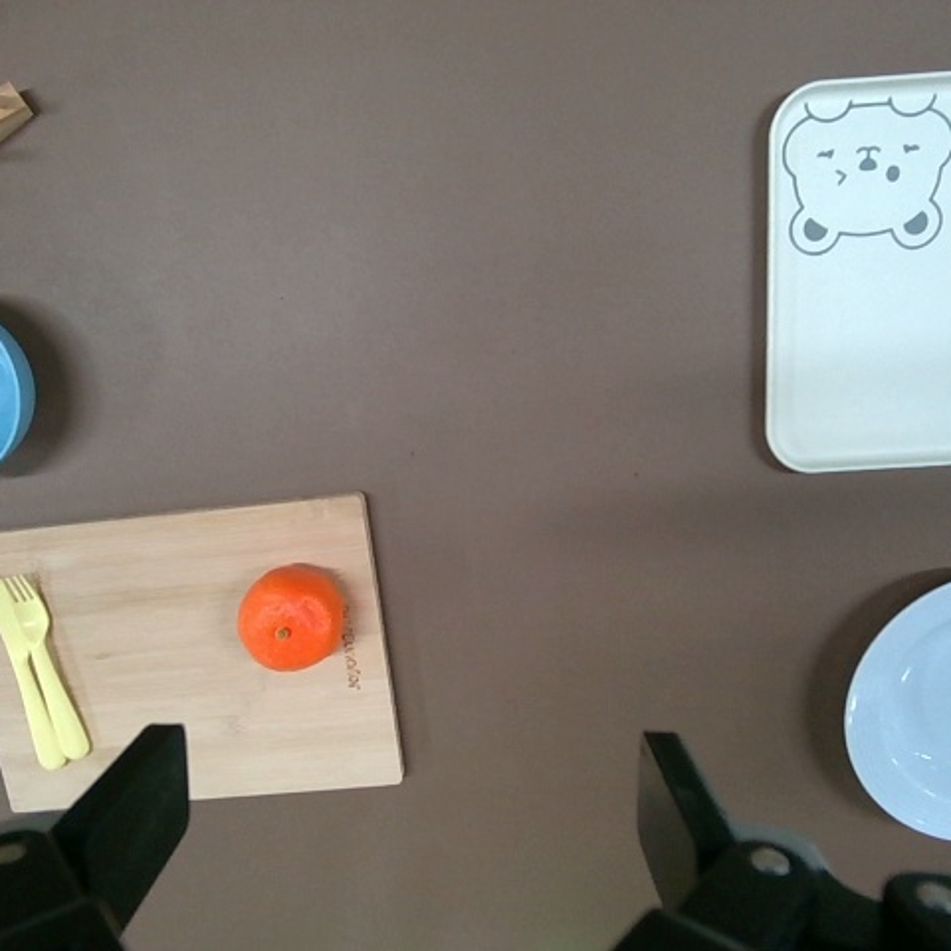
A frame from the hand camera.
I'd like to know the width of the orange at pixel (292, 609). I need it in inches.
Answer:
I'd say 2.8 in.
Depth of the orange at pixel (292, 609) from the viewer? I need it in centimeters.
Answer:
52.9 cm from the camera.
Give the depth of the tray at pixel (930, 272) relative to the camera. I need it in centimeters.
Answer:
Approximately 53.7 cm.
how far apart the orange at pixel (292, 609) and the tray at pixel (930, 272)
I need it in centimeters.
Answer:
Around 50.5 cm.
